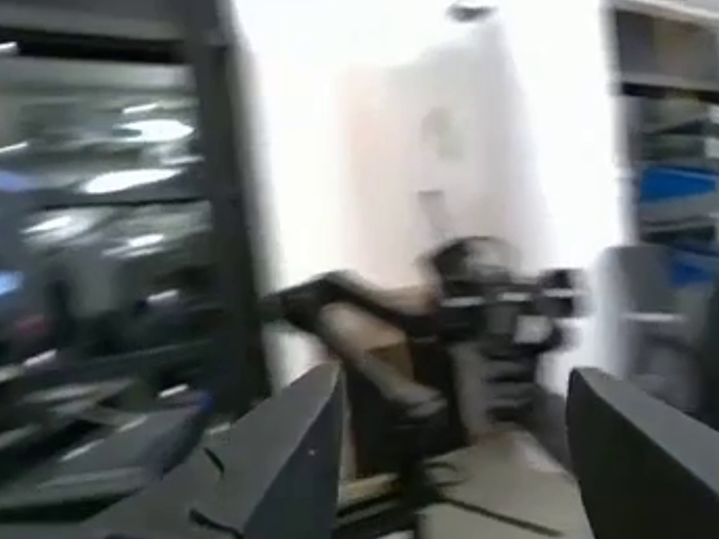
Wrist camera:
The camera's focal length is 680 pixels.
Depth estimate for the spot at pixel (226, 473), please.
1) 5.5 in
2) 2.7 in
2
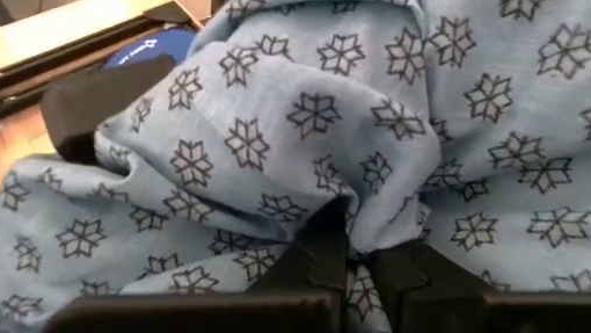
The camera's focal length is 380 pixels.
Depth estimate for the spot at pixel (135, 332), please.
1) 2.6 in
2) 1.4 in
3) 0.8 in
2
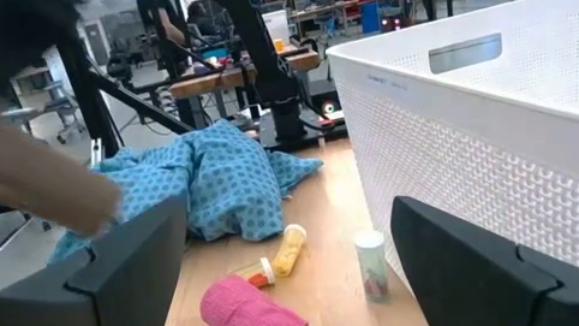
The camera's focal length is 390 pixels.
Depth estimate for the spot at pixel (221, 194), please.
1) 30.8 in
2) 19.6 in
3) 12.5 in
2
